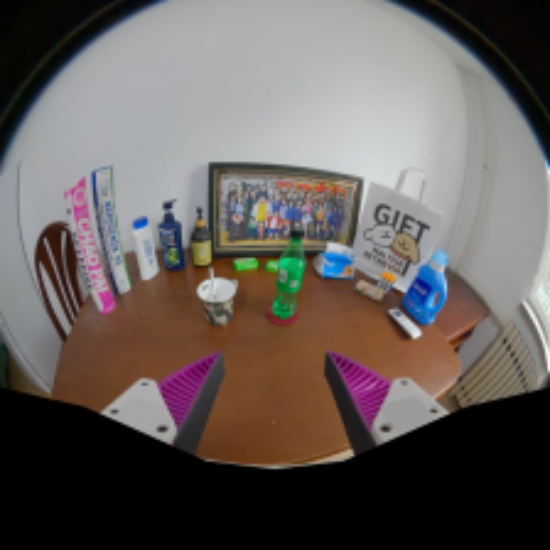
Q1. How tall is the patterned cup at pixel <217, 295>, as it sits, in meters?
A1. ~0.093 m

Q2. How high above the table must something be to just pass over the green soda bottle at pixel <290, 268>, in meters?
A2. ~0.237 m

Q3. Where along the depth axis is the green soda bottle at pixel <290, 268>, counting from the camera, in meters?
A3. ~0.478 m

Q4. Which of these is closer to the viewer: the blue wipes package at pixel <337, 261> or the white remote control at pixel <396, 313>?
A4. the white remote control

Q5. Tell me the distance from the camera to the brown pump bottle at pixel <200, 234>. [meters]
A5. ~0.671 m

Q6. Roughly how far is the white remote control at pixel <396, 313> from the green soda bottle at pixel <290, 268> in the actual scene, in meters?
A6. ~0.412 m

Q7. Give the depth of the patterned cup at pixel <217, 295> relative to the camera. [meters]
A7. ~0.548 m

